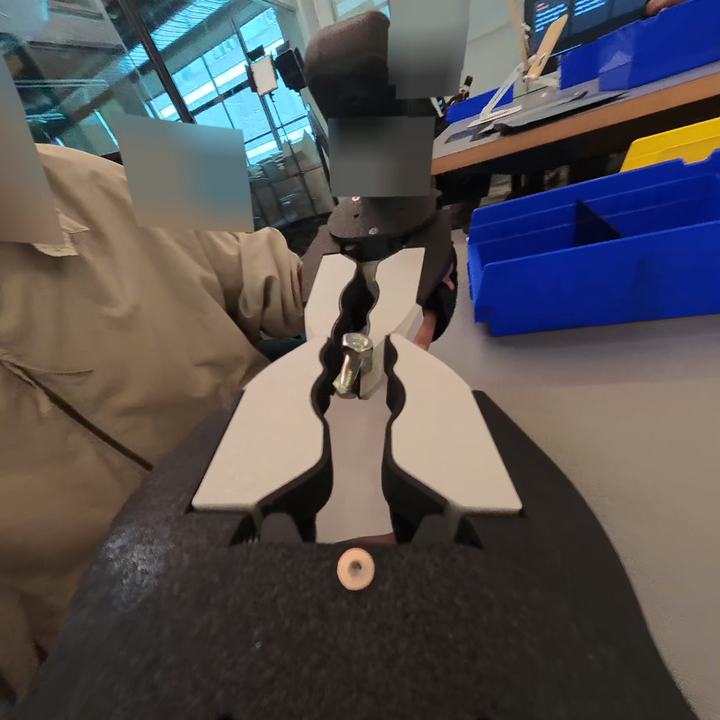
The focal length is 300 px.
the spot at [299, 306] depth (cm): 48.1
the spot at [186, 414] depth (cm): 39.3
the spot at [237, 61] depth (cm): 386.2
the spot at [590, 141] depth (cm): 58.8
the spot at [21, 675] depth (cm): 24.2
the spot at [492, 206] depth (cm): 45.2
